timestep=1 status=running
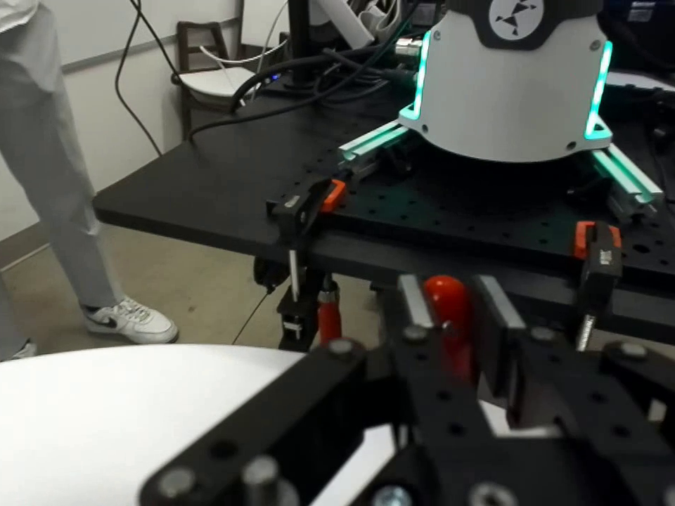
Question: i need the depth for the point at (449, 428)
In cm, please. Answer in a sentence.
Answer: Its depth is about 8.8 cm.

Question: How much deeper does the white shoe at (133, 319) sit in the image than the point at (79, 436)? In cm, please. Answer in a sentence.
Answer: The white shoe at (133, 319) sits 112.3 cm further back.

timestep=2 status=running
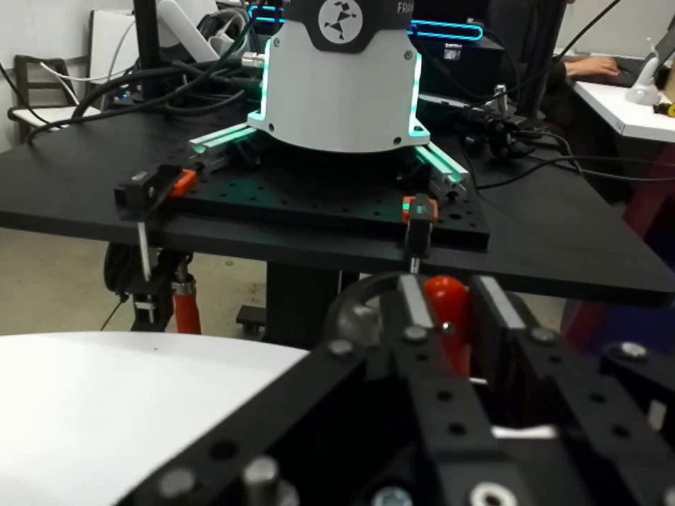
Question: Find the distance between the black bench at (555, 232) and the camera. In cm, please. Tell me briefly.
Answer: Looks like 43.4 cm.

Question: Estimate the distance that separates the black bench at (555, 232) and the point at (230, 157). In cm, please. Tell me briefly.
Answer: Looks like 29.9 cm.

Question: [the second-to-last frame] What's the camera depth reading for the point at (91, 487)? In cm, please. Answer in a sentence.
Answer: Its depth is about 30.7 cm.

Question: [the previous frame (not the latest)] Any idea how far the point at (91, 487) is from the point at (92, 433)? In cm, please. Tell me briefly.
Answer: Around 4.0 cm, point to point.

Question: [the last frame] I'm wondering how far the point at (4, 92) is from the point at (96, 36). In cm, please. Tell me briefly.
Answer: Roughly 44.5 cm.

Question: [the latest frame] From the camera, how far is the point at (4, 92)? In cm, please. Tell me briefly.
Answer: About 185.6 cm from the camera.

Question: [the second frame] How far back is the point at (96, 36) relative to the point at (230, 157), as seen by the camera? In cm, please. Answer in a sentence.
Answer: That's about 161.7 cm.

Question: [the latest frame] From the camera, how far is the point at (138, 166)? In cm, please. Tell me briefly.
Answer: Around 49.6 cm.

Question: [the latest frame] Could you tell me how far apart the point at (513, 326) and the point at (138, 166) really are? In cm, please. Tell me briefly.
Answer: Around 44.4 cm.

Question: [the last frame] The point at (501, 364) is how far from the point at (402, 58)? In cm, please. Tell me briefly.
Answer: Around 39.1 cm, point to point.

